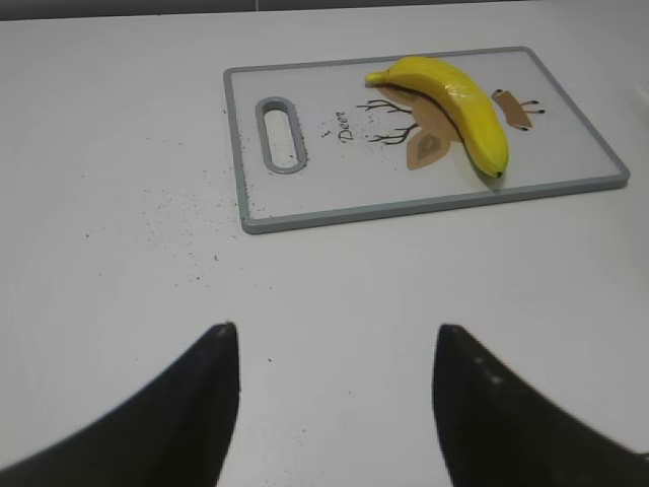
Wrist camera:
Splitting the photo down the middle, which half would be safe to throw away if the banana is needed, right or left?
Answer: left
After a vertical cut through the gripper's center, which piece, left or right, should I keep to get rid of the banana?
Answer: left
